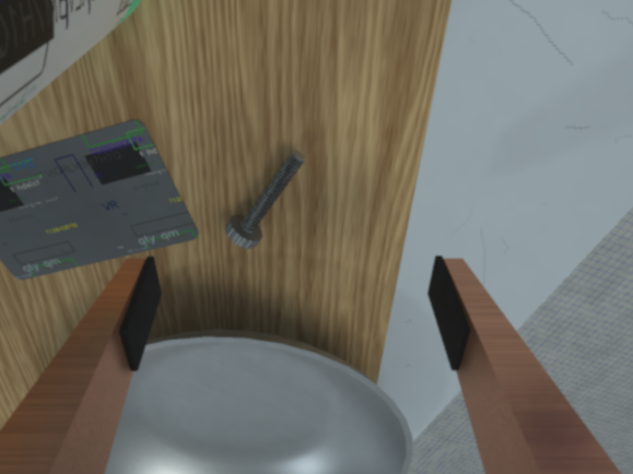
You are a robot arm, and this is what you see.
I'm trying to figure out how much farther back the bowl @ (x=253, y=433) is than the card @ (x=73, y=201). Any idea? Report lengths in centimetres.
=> 8.9 cm behind.
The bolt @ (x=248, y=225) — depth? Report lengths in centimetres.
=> Estimated at 18.8 cm.
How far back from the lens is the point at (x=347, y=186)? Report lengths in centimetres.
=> It's roughly 18.9 cm from the lens.
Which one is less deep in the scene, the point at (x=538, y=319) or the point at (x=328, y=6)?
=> The point at (x=328, y=6), I think.
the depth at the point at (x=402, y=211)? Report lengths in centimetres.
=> Roughly 19.7 cm.
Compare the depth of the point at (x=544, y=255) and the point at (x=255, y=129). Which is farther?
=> That would be the point at (x=544, y=255).
